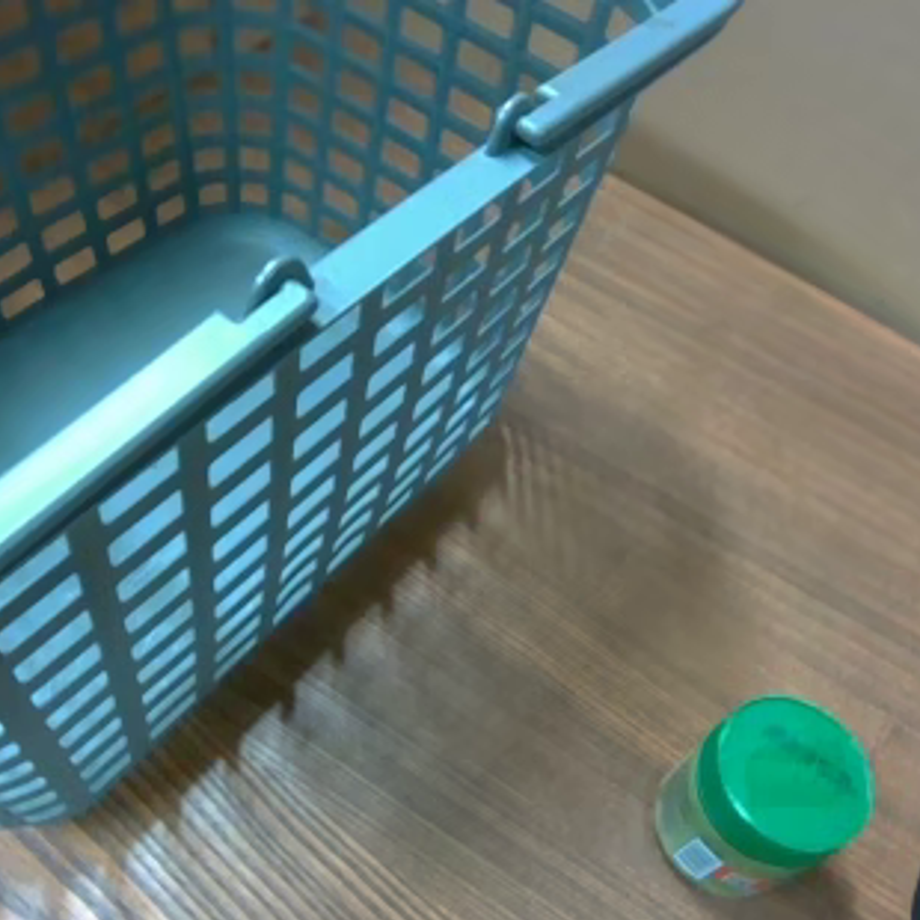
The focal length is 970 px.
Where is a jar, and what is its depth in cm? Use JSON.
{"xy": [764, 805], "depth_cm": 37.7}
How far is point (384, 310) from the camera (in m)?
0.30
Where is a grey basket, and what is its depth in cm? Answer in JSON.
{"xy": [16, 298], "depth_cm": 54.4}
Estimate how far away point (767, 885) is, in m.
0.41
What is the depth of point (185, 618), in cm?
33.5
